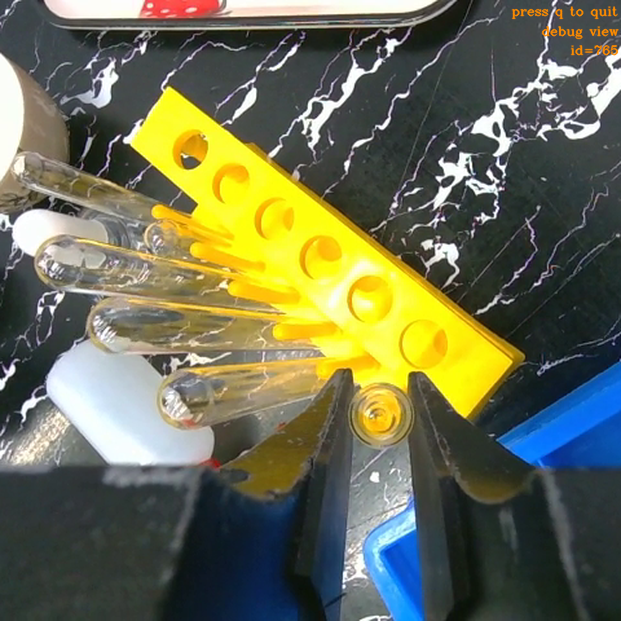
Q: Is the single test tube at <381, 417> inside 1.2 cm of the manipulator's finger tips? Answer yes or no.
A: No.
